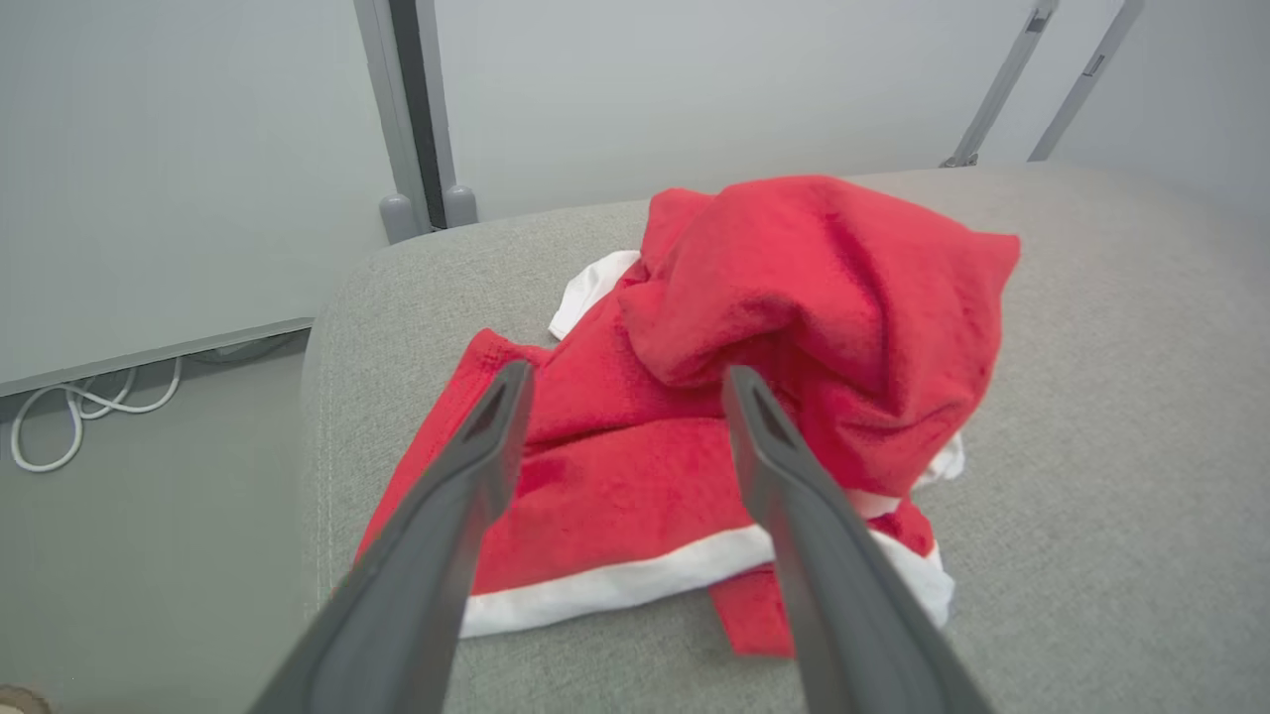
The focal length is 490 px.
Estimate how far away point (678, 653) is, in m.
0.170
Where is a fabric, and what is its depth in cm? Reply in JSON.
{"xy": [1099, 522], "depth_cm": 21.7}
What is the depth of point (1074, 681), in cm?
17.1
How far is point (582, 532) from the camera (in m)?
0.156
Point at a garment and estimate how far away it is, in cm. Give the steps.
Position in the image: (800, 279)
Edges: (635, 603), (755, 181)
Span in pixels = sqrt((755 - 635)^2 + (603 - 181)^2) = 439 px
Actual span ≈ 14.1 cm
Depth = focal length * actual span / span in pixels = 490 * 14.1 / 439 = 15.7 cm
